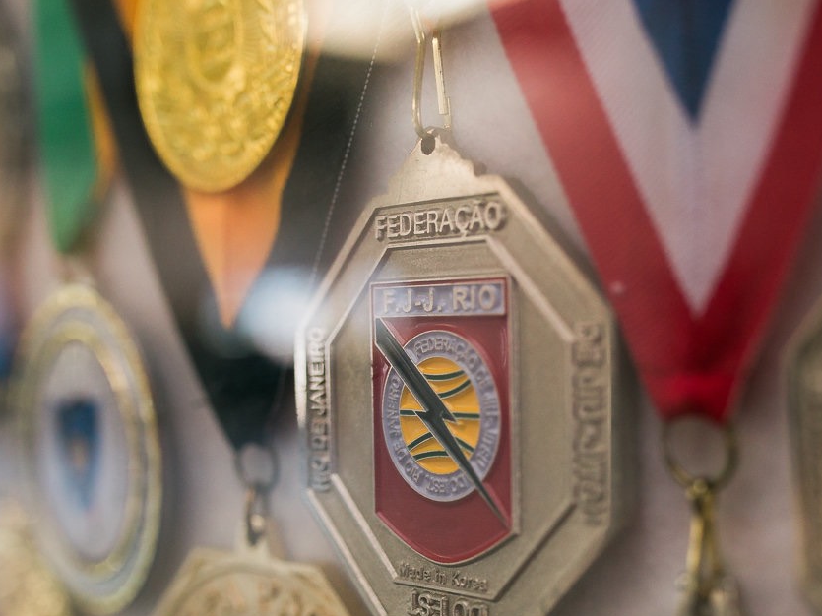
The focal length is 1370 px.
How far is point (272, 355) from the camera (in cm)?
22.3
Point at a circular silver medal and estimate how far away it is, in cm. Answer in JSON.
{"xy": [89, 448], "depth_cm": 27.2}
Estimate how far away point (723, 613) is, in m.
0.17
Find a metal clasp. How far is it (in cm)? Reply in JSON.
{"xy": [436, 71], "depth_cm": 19.5}
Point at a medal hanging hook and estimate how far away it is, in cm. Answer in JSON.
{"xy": [703, 520], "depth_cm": 17.3}
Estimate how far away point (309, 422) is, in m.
0.21
